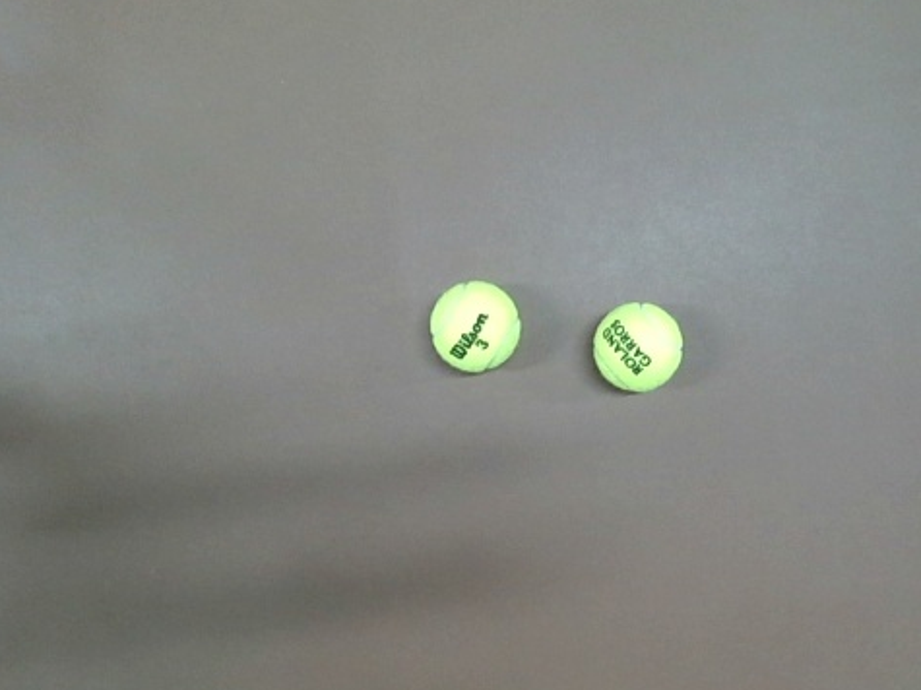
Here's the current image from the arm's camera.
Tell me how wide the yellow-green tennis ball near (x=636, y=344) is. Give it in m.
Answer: I'd say 0.065 m.
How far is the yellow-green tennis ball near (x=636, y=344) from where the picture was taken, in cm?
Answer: Roughly 55.2 cm.
